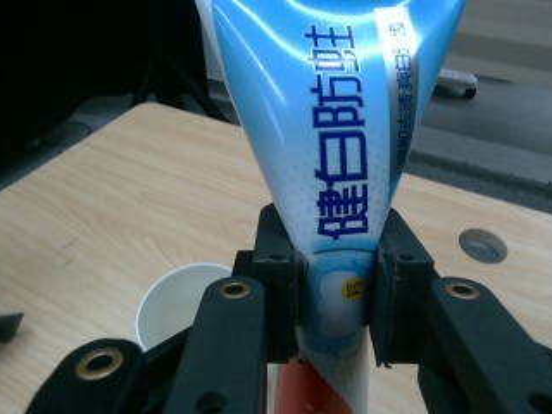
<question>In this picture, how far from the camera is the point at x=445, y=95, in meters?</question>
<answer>1.808 meters.</answer>
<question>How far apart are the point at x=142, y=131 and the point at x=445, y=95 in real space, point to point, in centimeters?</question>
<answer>167.2 centimeters.</answer>
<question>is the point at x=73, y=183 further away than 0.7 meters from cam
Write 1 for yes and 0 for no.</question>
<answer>0</answer>
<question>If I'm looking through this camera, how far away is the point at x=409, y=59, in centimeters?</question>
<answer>7.3 centimeters.</answer>
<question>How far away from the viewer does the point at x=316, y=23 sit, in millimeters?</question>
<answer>74 millimeters.</answer>
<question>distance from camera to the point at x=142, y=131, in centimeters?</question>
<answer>57.4 centimeters.</answer>
